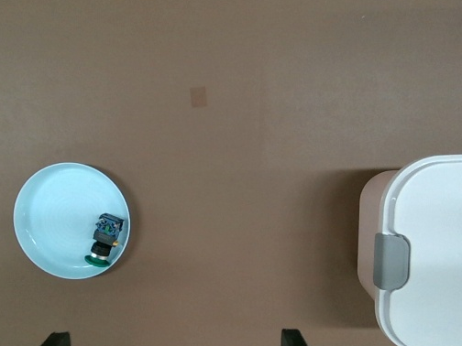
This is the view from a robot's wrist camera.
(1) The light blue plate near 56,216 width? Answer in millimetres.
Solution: approx. 186 mm
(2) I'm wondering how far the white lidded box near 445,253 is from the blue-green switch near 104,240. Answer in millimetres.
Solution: approx. 447 mm
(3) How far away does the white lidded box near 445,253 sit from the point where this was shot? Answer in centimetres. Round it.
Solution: approx. 40 cm
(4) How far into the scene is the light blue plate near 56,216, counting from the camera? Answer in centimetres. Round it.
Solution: approx. 57 cm
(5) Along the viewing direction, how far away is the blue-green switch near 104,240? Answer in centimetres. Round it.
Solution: approx. 54 cm
